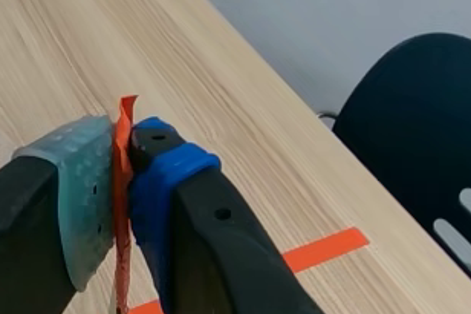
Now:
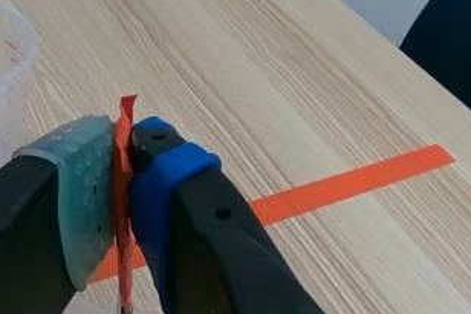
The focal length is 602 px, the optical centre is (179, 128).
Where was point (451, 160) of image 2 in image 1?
[366, 242]
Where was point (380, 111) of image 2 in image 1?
[308, 195]
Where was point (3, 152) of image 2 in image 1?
out of view
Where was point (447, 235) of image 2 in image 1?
[355, 313]
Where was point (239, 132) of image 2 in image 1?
hidden
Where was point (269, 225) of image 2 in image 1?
hidden
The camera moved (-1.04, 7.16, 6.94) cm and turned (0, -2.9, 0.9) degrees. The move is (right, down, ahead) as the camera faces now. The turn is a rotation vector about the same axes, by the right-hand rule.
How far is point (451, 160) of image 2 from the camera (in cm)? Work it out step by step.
Match in image 1: (366, 242)
Lens distortion: small
Without the rotation = (366, 242) rotated by (0, 2.9, -0.9) degrees = (402, 241)
Parallax in y = 241 − 160 = 81 px
Pixels from centre = 241 − 128 = 113 px
Depth = (focal length × move down − pixels from centre × move ahead) ÷ parallax = (602 × 7.16 − 113 × 6.94) ÷ 81 = (4310.32 − 784.22) ÷ 81 = 3526.1 ÷ 81 = 43.5 cm
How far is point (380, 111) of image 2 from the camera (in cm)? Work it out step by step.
Match in image 1: (308, 195)
Lens distortion: small
Without the rotation = (308, 195) rotated by (0, 2.9, -0.9) degrees = (341, 194)
Parallax in y = 194 − 111 = 83 px
Pixels from centre = 194 − 128 = 66 px
Depth = (focal length × move down − pixels from centre × move ahead) ÷ parallax = (602 × 7.16 − 66 × 6.94) ÷ 83 = (4310.32 − 458.04) ÷ 83 = 3852.28 ÷ 83 = 46.4 cm
